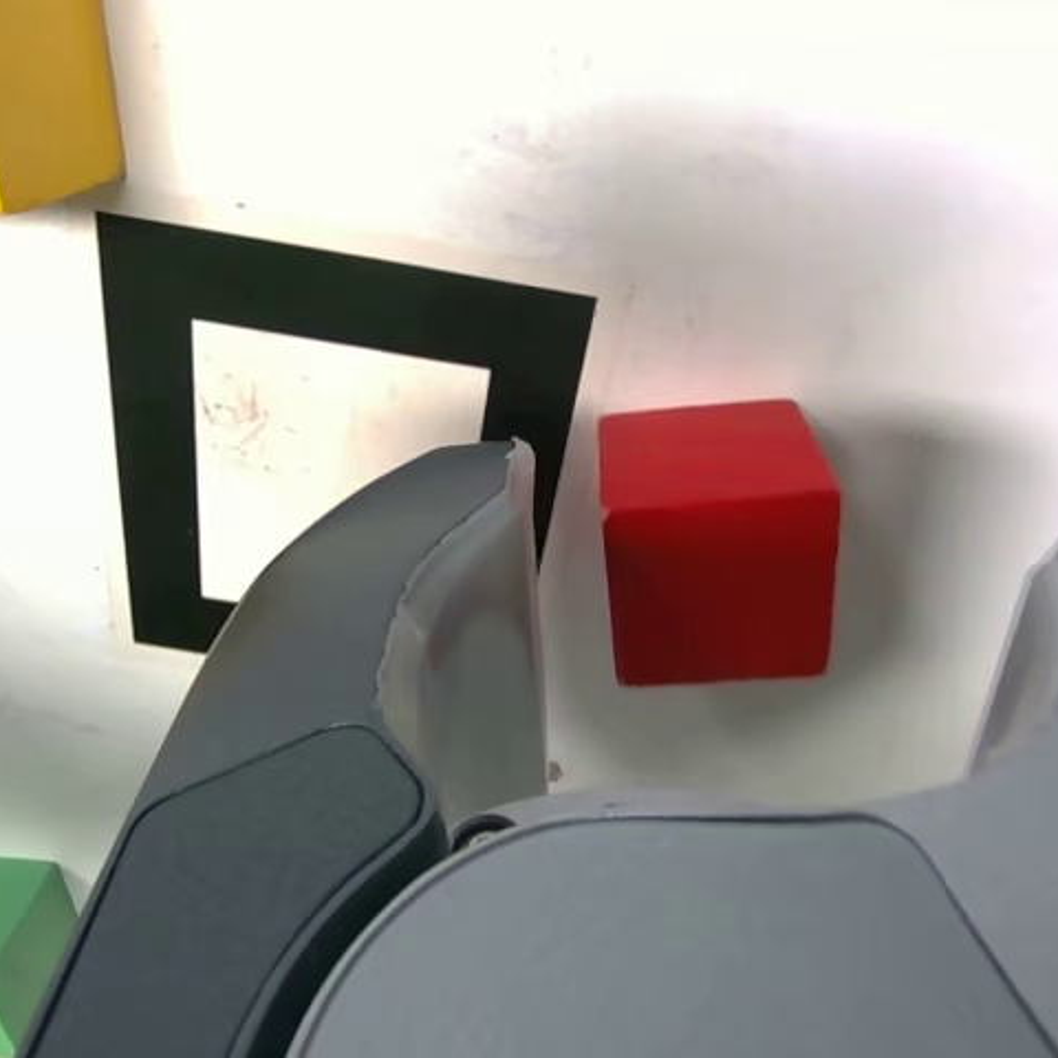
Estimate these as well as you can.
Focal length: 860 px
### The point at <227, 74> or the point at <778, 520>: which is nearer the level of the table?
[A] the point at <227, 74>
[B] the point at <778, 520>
A

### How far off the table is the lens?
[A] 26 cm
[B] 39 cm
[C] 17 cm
C

